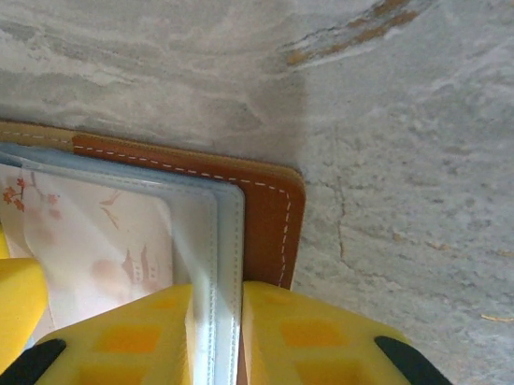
range to the pale card at (94,235) from gripper tips (cm): 3.6
